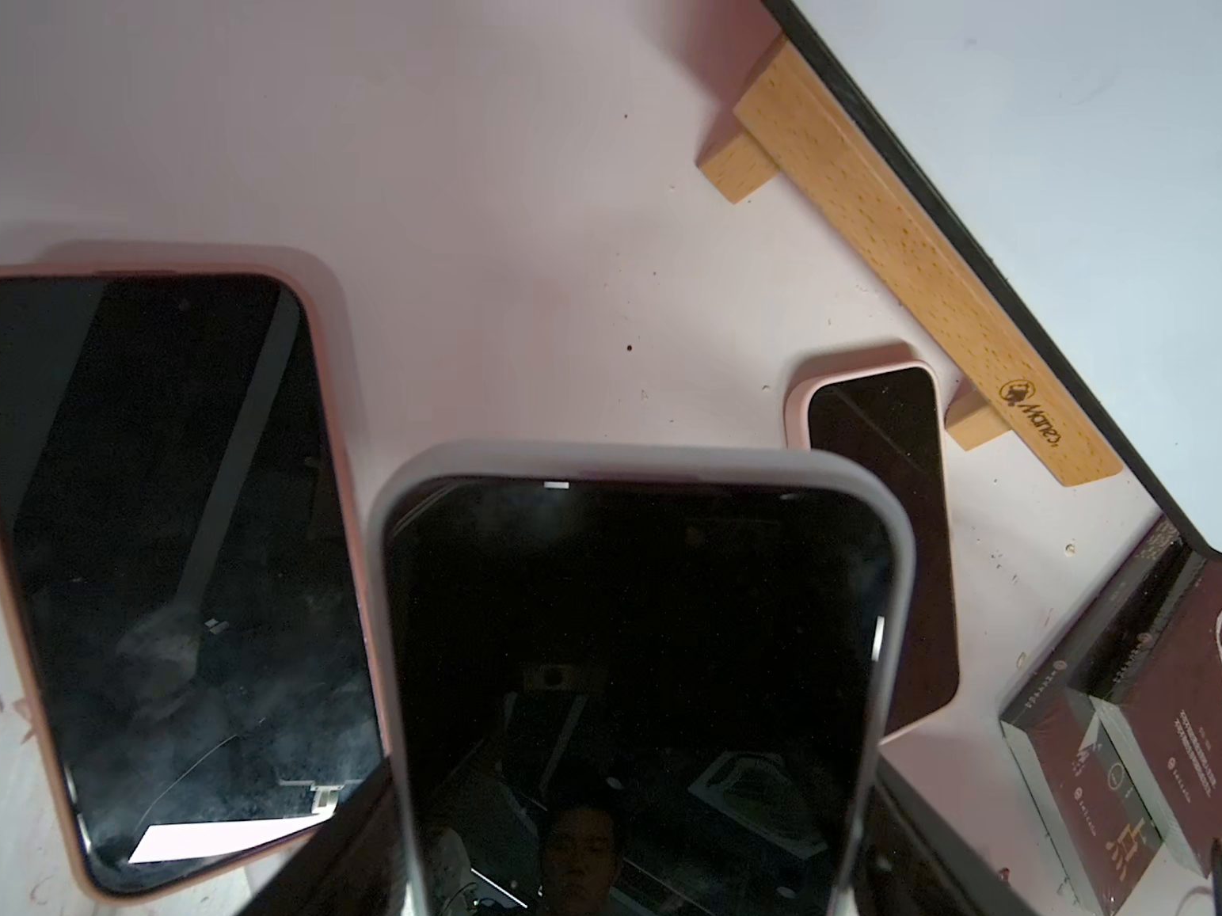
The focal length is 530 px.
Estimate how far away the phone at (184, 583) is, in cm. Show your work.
Physical span: about 14.9 cm
Edges: (111, 272), (249, 857)
Span in the image = sqrt((249 - 111)^2 + (857 - 272)^2) = 601 px
Depth = focal length * physical span / span in the image = 530 * 14.9 / 601 = 13.1 cm
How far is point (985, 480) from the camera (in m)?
0.267
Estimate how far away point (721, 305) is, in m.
0.207
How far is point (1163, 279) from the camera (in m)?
0.169
